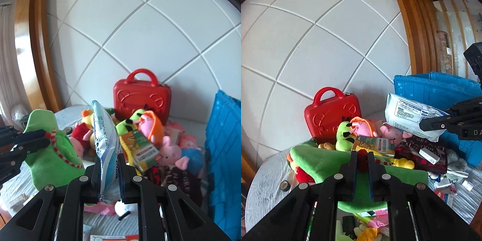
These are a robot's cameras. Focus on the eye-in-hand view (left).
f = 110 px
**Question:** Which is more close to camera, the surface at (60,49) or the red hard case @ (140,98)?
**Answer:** The red hard case @ (140,98)

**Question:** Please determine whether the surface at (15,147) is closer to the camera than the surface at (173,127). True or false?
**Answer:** True

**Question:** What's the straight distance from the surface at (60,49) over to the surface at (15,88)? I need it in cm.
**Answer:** Roughly 112.5 cm

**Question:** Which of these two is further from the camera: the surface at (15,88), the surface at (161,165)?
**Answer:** The surface at (15,88)

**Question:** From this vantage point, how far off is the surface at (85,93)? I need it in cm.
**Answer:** Roughly 84.9 cm

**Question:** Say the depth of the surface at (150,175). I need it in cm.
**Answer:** Roughly 28.4 cm

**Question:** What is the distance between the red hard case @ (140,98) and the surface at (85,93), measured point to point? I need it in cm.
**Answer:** Roughly 50.0 cm

